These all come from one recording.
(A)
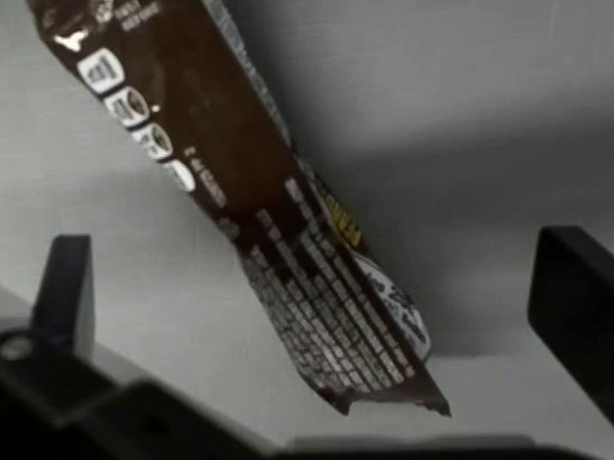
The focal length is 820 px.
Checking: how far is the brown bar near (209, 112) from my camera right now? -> 15.3 cm
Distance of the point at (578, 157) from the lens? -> 19.6 cm
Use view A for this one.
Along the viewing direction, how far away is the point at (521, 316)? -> 22.3 cm
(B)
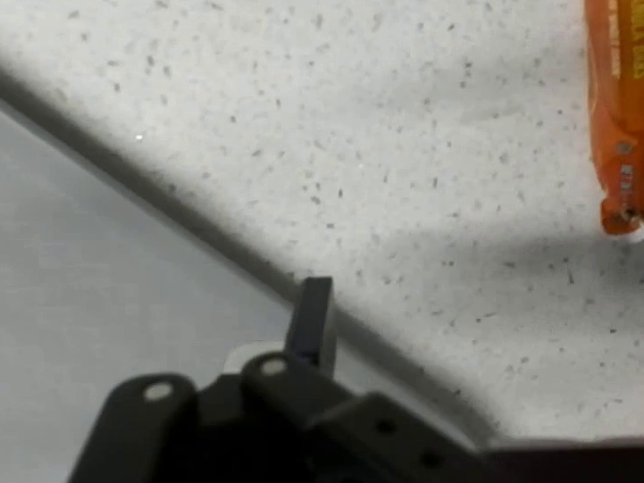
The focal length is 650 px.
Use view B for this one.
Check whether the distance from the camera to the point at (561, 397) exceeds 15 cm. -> Yes
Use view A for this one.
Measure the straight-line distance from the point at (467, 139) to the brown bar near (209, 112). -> 6.6 cm
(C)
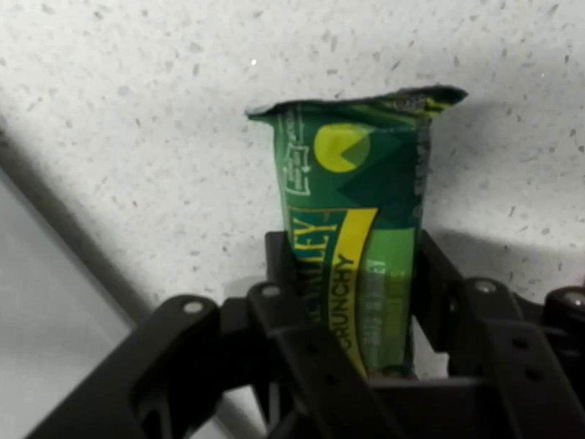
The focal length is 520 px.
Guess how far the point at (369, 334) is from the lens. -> 16.2 cm
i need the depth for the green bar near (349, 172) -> 14.0 cm
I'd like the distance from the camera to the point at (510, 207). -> 18.4 cm
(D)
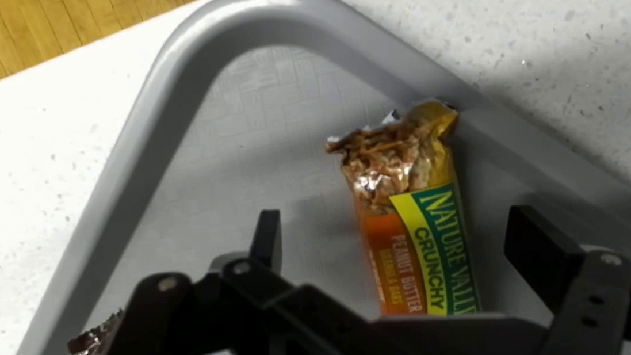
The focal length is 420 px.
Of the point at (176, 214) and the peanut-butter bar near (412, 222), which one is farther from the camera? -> The point at (176, 214)
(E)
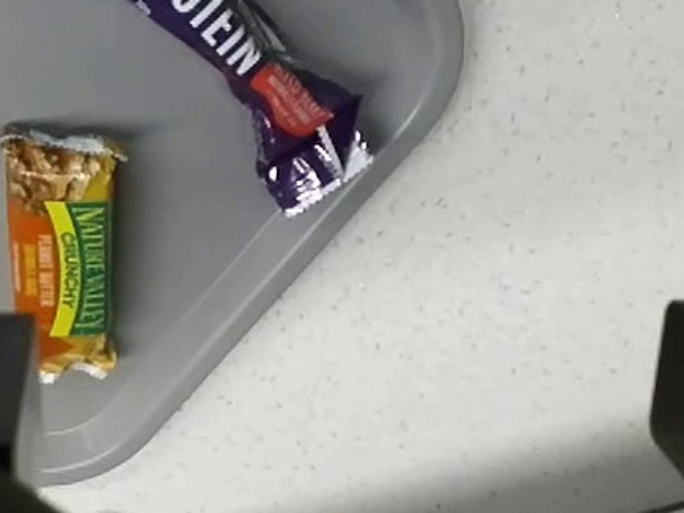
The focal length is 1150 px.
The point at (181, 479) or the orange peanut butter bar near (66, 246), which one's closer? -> The orange peanut butter bar near (66, 246)
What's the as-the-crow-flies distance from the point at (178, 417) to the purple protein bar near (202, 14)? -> 22.5 cm
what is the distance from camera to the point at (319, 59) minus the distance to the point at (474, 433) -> -15.0 cm
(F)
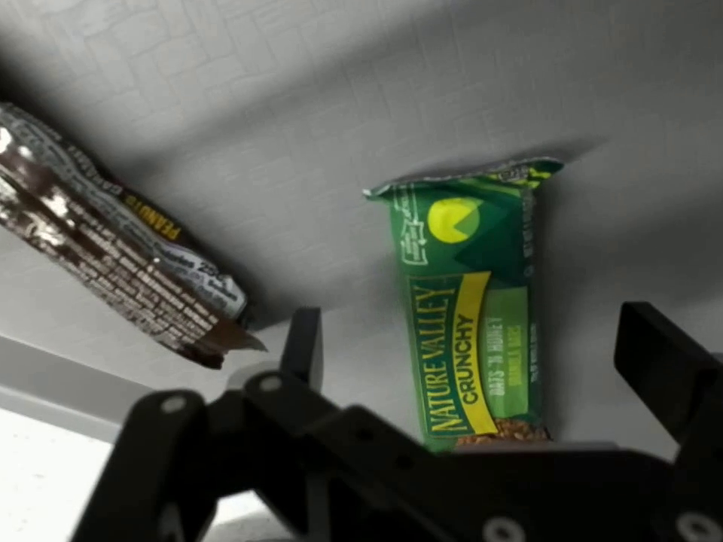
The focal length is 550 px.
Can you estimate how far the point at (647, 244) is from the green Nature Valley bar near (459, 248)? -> 6.9 cm
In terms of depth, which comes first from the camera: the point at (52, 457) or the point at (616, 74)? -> The point at (616, 74)
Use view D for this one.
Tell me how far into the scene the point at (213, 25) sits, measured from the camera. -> 16.0 cm
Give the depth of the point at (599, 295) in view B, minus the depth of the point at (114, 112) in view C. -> 4.6 cm
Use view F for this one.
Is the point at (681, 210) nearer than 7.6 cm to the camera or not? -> No
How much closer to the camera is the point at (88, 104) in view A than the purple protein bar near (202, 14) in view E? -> 21.9 cm
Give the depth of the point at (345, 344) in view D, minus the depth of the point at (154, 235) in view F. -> -9.2 cm
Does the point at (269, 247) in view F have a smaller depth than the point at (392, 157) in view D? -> No
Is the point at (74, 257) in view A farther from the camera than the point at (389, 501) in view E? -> No
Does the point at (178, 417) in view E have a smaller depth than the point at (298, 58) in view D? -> No
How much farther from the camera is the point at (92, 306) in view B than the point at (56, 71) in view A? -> 6.1 cm
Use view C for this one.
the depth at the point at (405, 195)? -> 14.4 cm
